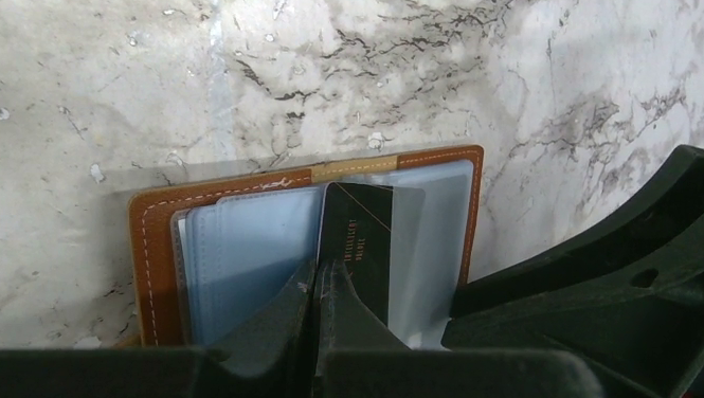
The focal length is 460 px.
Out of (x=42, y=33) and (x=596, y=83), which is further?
(x=596, y=83)

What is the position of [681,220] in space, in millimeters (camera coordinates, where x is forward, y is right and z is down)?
(183, 130, 9)

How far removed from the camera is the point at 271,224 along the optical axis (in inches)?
5.47

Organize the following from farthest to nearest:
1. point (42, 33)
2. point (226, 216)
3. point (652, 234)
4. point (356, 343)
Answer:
point (652, 234), point (226, 216), point (42, 33), point (356, 343)

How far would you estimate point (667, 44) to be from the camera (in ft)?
1.18

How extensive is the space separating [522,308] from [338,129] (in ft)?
0.33

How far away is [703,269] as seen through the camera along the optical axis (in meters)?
0.14

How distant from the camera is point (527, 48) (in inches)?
9.29

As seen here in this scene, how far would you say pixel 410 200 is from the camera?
17.6 cm

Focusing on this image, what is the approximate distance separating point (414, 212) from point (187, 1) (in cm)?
10.6

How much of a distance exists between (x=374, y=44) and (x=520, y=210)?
0.14m

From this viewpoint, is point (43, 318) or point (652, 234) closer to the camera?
point (43, 318)

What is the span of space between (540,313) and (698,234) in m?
0.06

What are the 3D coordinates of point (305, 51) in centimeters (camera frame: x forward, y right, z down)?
(15.2, -1.5, -4.9)

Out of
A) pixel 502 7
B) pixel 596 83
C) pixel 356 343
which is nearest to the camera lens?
pixel 356 343

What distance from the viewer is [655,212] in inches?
7.26

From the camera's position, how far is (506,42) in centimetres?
22.4

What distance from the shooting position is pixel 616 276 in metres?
0.17

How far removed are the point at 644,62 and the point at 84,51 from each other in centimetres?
36.2

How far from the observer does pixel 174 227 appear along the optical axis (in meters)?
0.12

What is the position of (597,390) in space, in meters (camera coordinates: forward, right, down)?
(0.033, 0.018, 0.014)

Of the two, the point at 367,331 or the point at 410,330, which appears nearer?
the point at 367,331

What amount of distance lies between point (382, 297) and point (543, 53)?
16.3cm
